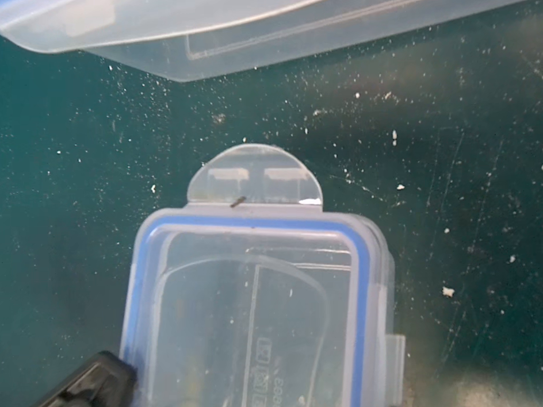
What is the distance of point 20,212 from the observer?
0.297m

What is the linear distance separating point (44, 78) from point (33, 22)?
0.167 metres

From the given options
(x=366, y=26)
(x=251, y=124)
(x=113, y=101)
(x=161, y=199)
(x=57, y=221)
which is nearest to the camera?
(x=366, y=26)

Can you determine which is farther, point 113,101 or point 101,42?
point 113,101

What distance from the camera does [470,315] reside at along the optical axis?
0.435 ft

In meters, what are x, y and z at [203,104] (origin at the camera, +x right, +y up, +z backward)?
(-0.032, 0.047, -0.215)

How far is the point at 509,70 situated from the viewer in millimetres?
130

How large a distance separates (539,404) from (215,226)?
0.126 meters

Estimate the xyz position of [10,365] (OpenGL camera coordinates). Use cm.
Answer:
(-16.2, -9.9, -29.4)

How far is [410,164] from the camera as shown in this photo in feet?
0.492

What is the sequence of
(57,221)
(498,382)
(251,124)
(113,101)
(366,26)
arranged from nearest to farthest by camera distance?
1. (498,382)
2. (366,26)
3. (251,124)
4. (113,101)
5. (57,221)

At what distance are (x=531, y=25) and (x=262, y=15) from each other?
97 mm

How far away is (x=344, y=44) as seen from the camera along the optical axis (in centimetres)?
17.1

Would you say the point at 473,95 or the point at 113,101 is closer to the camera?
the point at 473,95

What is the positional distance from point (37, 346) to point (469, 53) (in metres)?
0.294

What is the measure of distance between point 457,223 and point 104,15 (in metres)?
0.132

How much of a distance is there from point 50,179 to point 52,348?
0.319 ft

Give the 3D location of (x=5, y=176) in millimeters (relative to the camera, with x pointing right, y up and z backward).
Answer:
(-171, 16, -310)

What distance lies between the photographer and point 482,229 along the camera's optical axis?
5.21 inches

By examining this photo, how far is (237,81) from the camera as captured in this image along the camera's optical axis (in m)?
0.204

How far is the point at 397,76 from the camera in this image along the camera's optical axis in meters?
0.156

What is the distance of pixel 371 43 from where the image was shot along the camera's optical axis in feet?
0.535

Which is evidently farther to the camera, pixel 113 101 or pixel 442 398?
pixel 113 101
